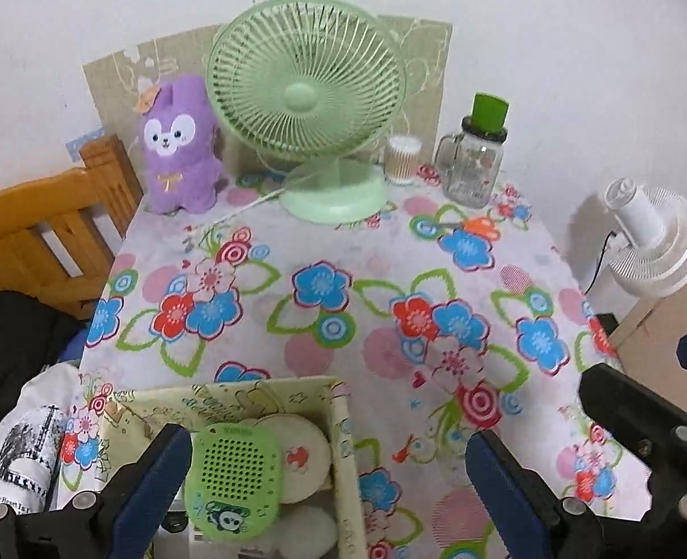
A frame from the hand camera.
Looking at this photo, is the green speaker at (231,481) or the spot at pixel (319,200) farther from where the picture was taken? spot at pixel (319,200)
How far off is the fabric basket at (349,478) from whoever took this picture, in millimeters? 201
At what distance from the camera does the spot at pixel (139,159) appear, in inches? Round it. 21
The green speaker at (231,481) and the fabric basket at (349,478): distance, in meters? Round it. 0.09
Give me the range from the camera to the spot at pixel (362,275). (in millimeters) 442
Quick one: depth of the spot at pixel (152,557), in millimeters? 199
